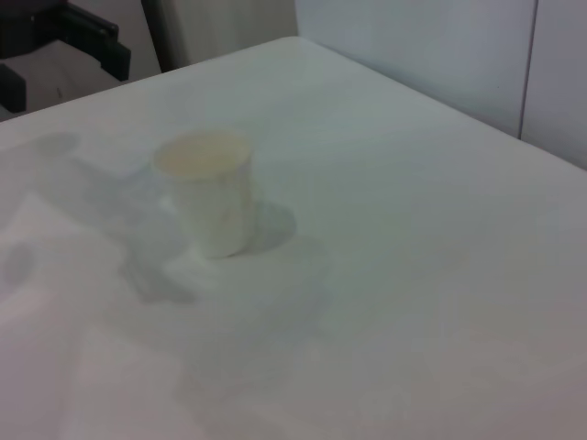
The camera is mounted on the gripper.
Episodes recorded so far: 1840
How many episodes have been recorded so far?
1840 episodes
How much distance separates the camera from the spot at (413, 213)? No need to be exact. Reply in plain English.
Approximately 0.46 meters.
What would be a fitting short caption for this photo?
Pale cup on a white table
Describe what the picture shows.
A plain, pale cup stands on a white tabletop, with dark gripper fingers at the upper left and light panels behind.
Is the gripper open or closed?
The gripper looks open, with a gap between its dark fingers.
